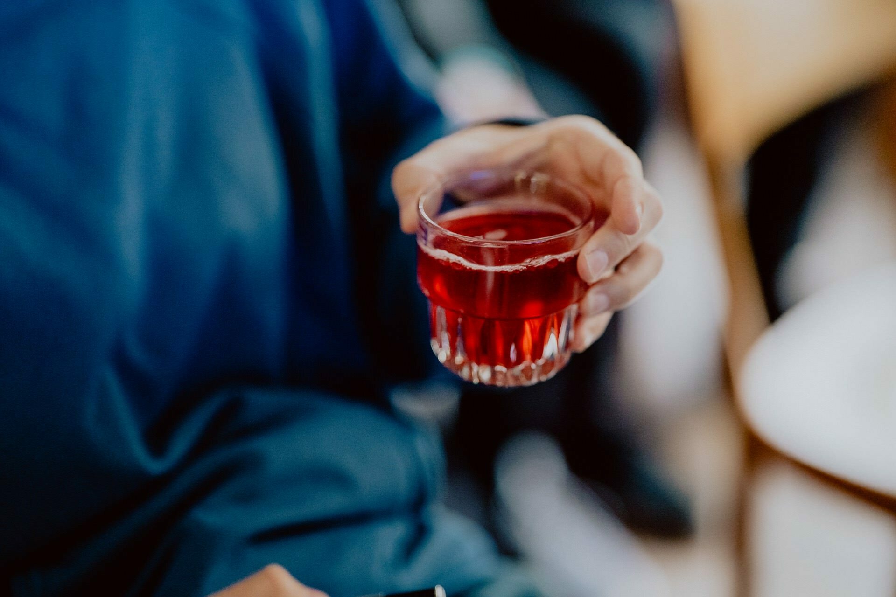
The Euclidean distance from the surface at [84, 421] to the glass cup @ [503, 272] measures 0.185 meters.
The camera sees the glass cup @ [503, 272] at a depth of 0.397 meters.
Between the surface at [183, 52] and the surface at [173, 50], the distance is 0.005 meters.
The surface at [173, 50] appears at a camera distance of 0.450 meters.
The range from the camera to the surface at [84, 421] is 0.409 meters.
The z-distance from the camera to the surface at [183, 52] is 0.452 meters.
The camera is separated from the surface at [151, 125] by 0.441 meters.
